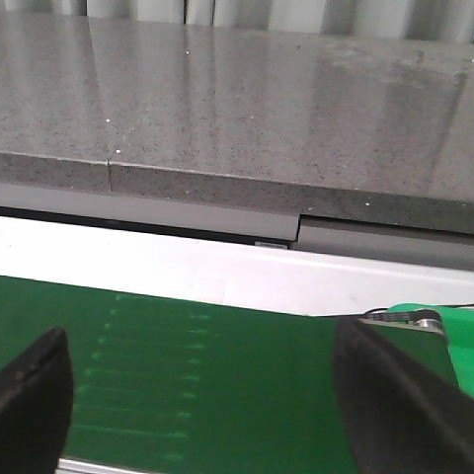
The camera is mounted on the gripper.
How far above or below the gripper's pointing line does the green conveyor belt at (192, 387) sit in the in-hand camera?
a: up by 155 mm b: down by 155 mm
b
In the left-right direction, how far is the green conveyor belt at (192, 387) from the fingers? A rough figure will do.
Left by 6 mm
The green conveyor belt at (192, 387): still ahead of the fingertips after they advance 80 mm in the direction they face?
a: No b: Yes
b
